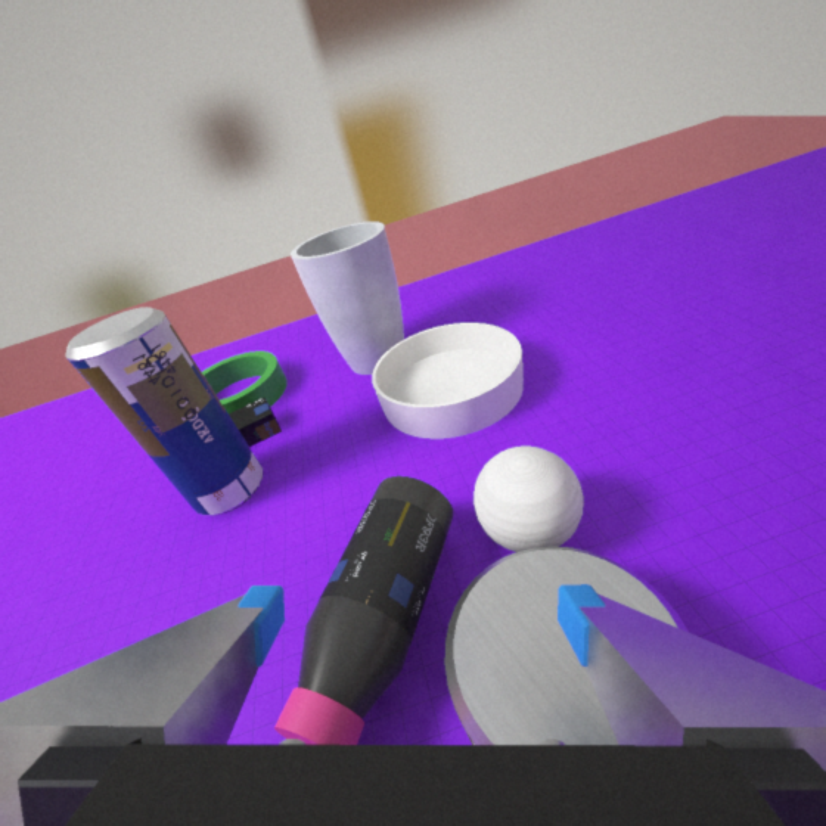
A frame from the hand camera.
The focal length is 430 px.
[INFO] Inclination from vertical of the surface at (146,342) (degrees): 1 degree
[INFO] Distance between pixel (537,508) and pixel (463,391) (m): 0.155 m
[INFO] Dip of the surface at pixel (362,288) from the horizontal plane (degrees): 87 degrees
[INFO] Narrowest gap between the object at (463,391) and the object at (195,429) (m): 0.098 m
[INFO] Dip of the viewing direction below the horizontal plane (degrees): 36 degrees
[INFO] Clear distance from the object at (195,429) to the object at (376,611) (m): 0.107 m
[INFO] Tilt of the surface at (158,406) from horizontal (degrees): 90 degrees
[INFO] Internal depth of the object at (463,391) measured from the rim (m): 0.024 m
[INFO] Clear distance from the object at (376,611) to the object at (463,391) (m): 0.073 m
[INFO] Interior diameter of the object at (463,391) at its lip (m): 0.109 m
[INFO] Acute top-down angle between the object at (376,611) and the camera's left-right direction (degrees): 70 degrees
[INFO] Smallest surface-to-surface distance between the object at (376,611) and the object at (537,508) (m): 0.012 m
